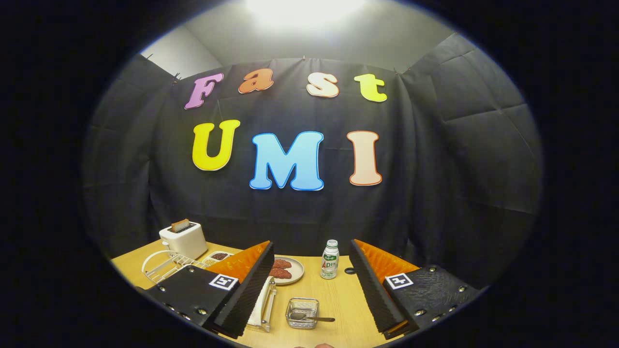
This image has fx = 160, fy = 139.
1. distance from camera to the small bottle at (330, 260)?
It's roughly 45.8cm from the lens.
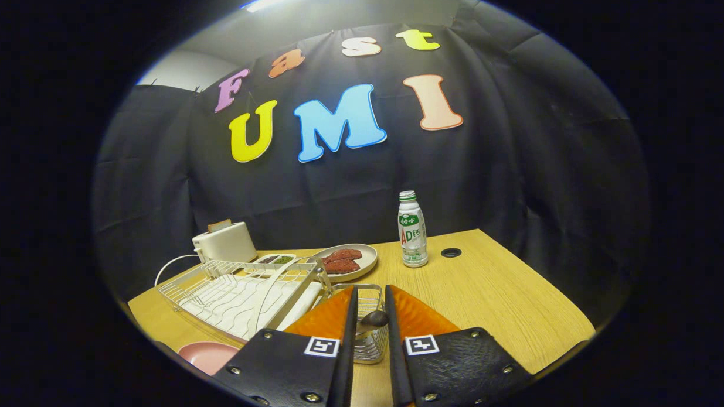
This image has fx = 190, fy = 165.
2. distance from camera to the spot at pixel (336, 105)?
It's roughly 64.6cm from the lens.
